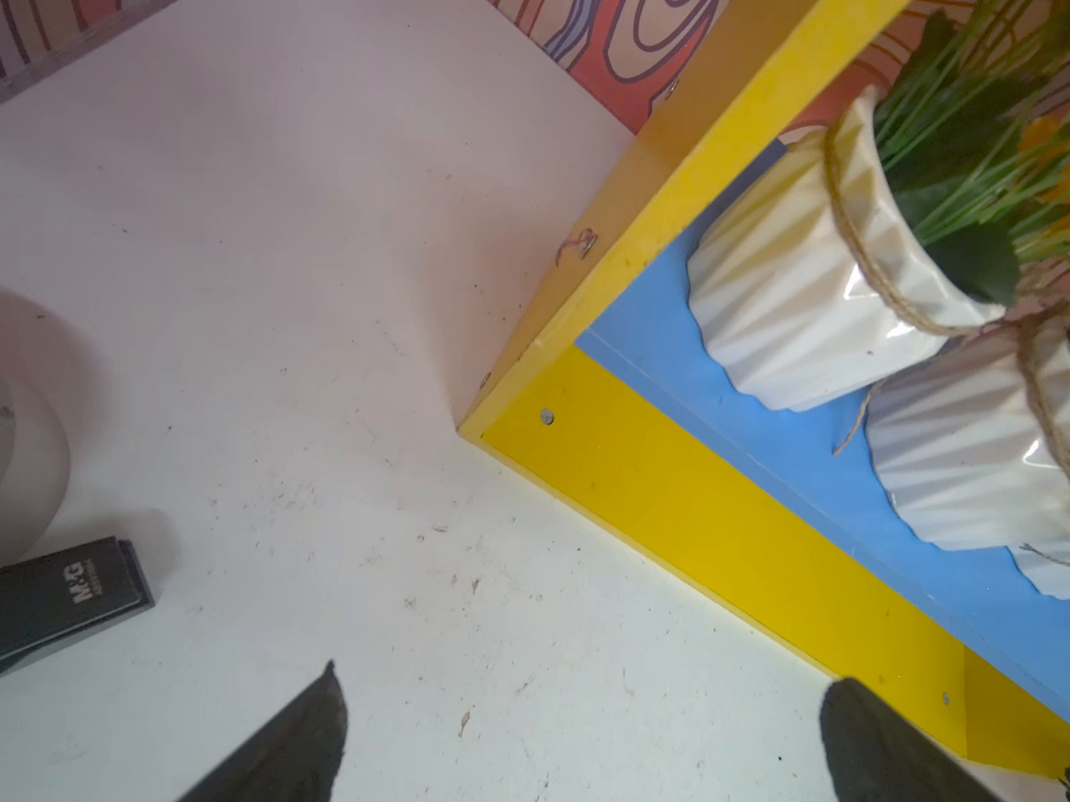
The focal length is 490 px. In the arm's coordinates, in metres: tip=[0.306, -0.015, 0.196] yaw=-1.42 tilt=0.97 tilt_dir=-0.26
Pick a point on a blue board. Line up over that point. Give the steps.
Blue board: at (1034, 633)
Where the gripper would land: (393, 667)
Offset right in the picture ≈ 0.313 m
Offset up in the picture ≈ 0.014 m
Picture right, in the arm's axes = (cos(yaw), sin(yaw)) = (cos(-1.42), sin(-1.42)) = (0.150, -0.989)
Picture up, in the arm's axes = (-sin(yaw), cos(yaw)) = (0.989, 0.150)
Move = offset right × picture right + offset up × picture up = 0.313 × (0.150, -0.989) + 0.014 × (0.989, 0.150) = (0.061, -0.307) m
New position = tip + move = (0.306, -0.015) + (0.061, -0.307) = (0.367, -0.322) m
Length of the move = √(0.061² + (-0.307)²) = 0.313 m
Lined up to begin with (within 0.02 m)? 0.313 ≥ 0.02, so no
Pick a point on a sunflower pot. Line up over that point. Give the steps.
Sunflower pot: at (826, 303)
Where the gripper would land: (393, 667)
Offset right in the picture ≈ 0.084 m
Offset up in the picture ≈ 0.108 m
Picture right, in the arm's axes = (cos(yaw), sin(yaw)) = (cos(-1.42), sin(-1.42)) = (0.150, -0.989)
Picture up, in the arm's axes = (-sin(yaw), cos(yaw)) = (0.989, 0.150)
Move = offset right × picture right + offset up × picture up = 0.084 × (0.150, -0.989) + 0.108 × (0.989, 0.150) = (0.119, -0.067) m
New position = tip + move = (0.306, -0.015) + (0.119, -0.067) = (0.425, -0.082) m
Length of the move = √(0.119² + (-0.067)²) = 0.137 m
Lined up to begin with (within 0.02 m)? 0.137 ≥ 0.02, so no
